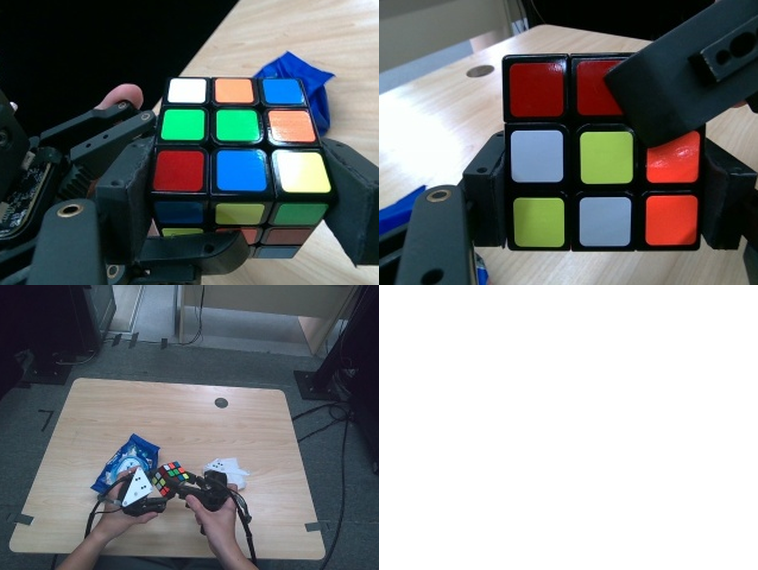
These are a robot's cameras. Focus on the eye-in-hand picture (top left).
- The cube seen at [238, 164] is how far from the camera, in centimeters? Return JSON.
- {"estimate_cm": 8.0}
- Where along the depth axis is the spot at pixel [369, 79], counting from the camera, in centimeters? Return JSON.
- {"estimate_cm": 24.1}
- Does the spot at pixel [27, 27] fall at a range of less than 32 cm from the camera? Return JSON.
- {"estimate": false}
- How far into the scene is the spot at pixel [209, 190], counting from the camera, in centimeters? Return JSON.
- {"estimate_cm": 7.5}
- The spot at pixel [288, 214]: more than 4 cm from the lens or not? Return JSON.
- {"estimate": true}
